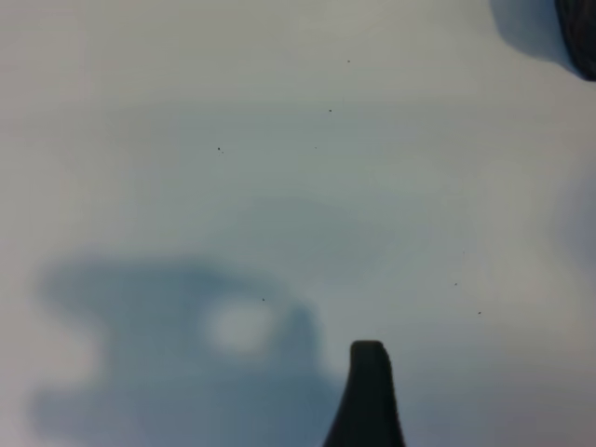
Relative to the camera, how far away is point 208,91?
38.9 cm

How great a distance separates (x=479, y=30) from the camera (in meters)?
0.427

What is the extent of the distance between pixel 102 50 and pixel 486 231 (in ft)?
1.107

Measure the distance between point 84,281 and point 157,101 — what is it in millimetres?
151

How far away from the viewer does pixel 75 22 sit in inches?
16.19

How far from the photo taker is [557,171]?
0.372m

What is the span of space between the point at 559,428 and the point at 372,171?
207 mm

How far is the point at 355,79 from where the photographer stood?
0.400m

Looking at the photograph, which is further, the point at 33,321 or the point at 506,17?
the point at 506,17

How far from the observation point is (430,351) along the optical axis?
1.036 feet

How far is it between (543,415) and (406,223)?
0.149m

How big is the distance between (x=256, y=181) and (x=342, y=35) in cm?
15.8

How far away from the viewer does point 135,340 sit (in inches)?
12.24

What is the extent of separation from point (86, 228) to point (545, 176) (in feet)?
1.118

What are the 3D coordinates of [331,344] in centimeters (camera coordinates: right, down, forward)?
(1.8, 8.7, 31.5)

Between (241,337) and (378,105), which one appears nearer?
(241,337)

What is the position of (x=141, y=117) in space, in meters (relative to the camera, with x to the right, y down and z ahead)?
(-0.127, -0.073, 0.377)

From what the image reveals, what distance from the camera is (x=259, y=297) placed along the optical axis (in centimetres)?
32.5

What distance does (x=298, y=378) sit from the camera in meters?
0.305

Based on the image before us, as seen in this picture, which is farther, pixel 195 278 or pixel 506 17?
pixel 506 17

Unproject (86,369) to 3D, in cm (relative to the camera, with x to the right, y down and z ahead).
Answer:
(-13.5, 9.8, 30.2)
